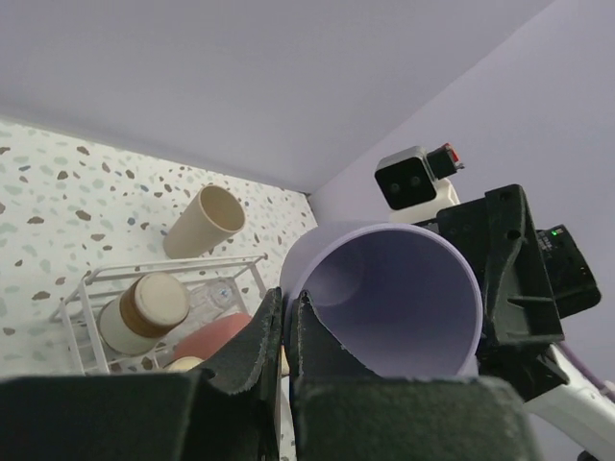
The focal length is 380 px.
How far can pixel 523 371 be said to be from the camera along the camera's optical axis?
32.1cm

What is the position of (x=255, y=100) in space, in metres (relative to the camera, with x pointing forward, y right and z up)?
(0.712, -0.111, 0.254)

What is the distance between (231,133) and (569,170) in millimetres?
690

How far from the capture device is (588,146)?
2.405ft

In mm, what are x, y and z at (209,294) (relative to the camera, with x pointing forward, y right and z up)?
(493, -138, -80)

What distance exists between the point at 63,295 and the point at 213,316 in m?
0.19

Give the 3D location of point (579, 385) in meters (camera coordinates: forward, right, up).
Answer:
(0.341, 0.245, -0.140)

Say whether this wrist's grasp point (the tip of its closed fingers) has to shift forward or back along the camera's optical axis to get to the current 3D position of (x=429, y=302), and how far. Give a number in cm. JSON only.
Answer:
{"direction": "forward", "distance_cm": 2.1}

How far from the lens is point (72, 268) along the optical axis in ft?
1.61

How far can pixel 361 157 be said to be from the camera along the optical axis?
1.05m

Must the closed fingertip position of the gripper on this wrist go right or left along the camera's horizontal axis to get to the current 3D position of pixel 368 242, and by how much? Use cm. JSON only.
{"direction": "right", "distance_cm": 3.7}

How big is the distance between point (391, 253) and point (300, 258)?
2.21 inches

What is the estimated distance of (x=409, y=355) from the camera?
16.6 centimetres

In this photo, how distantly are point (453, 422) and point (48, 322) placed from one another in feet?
1.73

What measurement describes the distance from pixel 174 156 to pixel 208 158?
77mm

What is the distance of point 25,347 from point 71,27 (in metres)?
0.40

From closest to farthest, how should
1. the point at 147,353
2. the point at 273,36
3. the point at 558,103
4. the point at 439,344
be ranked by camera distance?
the point at 439,344 → the point at 147,353 → the point at 273,36 → the point at 558,103

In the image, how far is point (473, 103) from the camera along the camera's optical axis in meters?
0.88

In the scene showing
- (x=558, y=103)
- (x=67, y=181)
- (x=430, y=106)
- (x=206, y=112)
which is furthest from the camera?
(x=430, y=106)

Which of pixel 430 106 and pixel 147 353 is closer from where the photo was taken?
pixel 147 353

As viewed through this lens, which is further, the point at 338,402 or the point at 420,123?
the point at 420,123

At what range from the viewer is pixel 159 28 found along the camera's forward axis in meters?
0.52

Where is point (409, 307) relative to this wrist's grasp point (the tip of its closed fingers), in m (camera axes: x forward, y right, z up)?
(0.032, 0.055, -0.011)

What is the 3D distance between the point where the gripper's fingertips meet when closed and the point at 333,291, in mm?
66

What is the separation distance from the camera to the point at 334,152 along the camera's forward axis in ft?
3.21

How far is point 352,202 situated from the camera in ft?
3.46

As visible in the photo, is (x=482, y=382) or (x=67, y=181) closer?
(x=482, y=382)
